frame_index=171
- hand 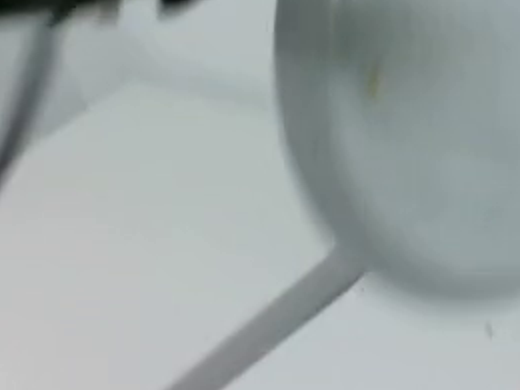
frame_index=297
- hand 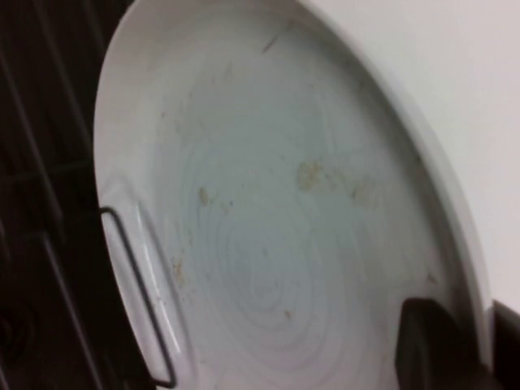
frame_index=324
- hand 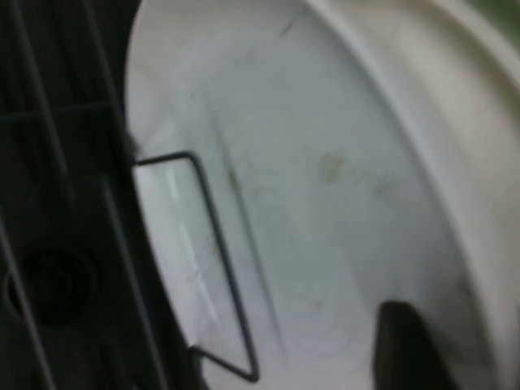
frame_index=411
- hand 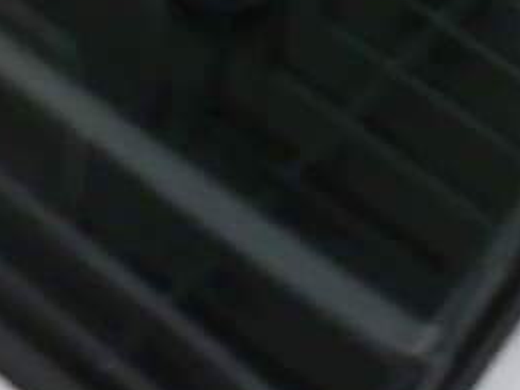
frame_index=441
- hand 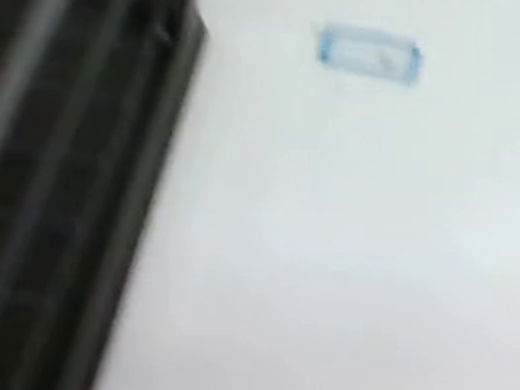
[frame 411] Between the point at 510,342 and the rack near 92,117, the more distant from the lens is the point at 510,342.
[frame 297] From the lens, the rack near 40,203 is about 274 millimetres away.
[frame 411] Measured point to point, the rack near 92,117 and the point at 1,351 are 128 millimetres apart.
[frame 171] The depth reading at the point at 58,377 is 867 millimetres.
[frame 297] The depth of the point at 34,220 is 272 millimetres.
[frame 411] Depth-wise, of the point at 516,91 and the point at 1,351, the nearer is the point at 1,351.
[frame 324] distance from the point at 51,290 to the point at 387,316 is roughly 178 millimetres
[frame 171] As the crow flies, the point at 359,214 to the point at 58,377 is 493 millimetres.
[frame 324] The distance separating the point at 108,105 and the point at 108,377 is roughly 133 millimetres.
